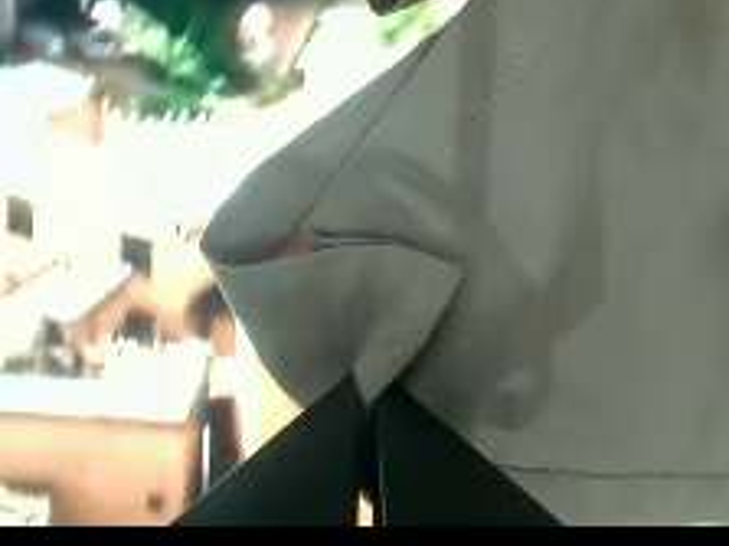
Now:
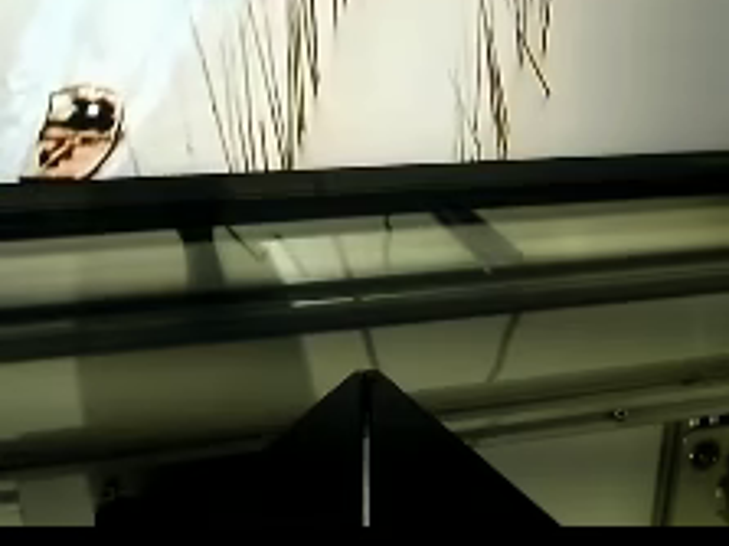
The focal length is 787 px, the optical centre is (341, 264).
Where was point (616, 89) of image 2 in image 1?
out of view
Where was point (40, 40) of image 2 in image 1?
out of view
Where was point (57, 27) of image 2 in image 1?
out of view
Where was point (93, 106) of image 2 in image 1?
out of view
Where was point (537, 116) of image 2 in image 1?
out of view
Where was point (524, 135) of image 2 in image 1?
out of view
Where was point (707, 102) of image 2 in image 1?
out of view
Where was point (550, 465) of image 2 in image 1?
out of view
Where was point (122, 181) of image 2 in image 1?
out of view
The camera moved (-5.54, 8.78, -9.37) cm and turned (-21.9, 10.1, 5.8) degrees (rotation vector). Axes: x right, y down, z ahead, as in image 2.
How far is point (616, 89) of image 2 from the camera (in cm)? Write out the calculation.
Match in image 1: out of view, so can't triangulate
Estimated depth ≈ 39.1 cm
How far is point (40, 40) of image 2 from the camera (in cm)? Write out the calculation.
Match in image 1: out of view, so can't triangulate
Estimated depth ≈ 33.5 cm
